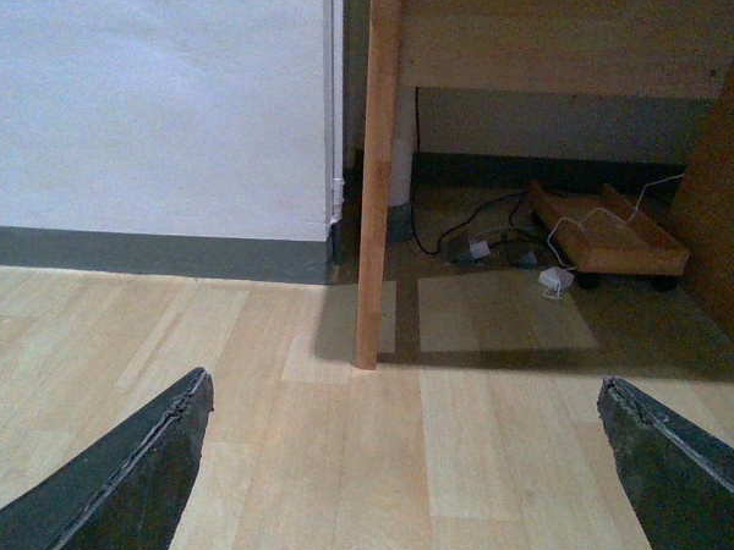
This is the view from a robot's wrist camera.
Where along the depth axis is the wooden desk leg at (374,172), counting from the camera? 71.1 cm
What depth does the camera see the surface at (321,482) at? 68.7 cm
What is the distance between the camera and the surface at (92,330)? 95.5 cm
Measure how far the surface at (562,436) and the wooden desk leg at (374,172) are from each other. 50.8 cm
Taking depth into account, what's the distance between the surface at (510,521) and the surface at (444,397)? 24.2 cm
